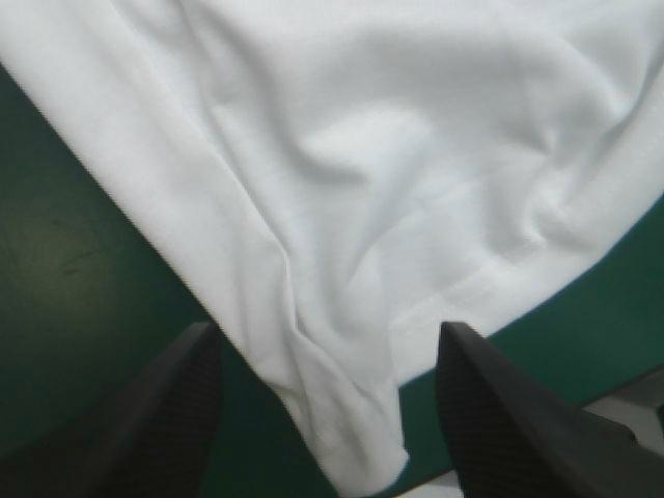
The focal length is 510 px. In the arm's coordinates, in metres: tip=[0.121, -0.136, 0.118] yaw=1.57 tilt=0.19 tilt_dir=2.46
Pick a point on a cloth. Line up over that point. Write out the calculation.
Cloth: at (356, 173)
Spot straight below the gripper: (316, 295)
Offset right in the picture ≈ 0.013 m
Offset up in the picture ≈ 0.038 m
Picture right, in the arm's axes = (cos(yaw), sin(yaw)) = (cos(1.57), sin(1.57)) = (0.001, 1.000)
Picture up, in the arm's axes = (-sin(yaw), cos(yaw)) = (-1.000, 0.001)
Move = offset right * picture right + offset up * picture up = 0.013 * (0.001, 1.000) + 0.038 * (-1.000, 0.001) = (-0.038, 0.013) m
Goal = tip + move = (0.121, -0.136) + (-0.038, 0.013) = (0.083, -0.123) m
Distance to move = sqrt((-0.038)^2 + 0.013^2) = 0.040 m
Lined up before moving (within 0.02 m)? 0.040 >= 0.02, so no
